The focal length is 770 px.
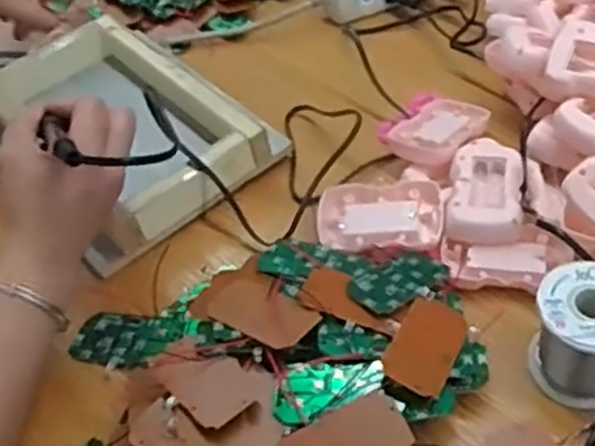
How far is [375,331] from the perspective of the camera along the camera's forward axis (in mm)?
468

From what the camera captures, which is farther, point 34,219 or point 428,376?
point 34,219

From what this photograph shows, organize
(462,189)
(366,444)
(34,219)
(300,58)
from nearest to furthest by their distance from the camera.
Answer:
1. (366,444)
2. (34,219)
3. (462,189)
4. (300,58)

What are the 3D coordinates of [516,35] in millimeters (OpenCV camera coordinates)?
(171, -147, 586)

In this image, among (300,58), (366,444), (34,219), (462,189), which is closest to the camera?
(366,444)

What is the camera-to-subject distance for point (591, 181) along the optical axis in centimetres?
47.9

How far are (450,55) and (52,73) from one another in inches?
14.17

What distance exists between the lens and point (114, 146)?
0.515m

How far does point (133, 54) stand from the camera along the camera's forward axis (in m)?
0.695

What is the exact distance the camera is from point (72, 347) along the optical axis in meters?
0.534

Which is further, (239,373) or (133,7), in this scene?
(133,7)

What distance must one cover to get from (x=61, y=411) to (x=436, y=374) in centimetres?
24.0

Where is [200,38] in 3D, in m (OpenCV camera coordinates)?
(-0.095, -0.183, 0.766)

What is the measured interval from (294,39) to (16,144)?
1.087ft

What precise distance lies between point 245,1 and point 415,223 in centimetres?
36.6

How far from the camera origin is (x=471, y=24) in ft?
2.282

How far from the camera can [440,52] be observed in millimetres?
692

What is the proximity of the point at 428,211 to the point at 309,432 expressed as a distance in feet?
0.610

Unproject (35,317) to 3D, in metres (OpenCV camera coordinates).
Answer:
(-0.154, 0.056, 0.481)

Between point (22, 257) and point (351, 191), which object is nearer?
point (22, 257)

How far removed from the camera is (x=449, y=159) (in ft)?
1.865

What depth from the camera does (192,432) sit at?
439 millimetres

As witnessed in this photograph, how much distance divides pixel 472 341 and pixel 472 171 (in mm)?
139
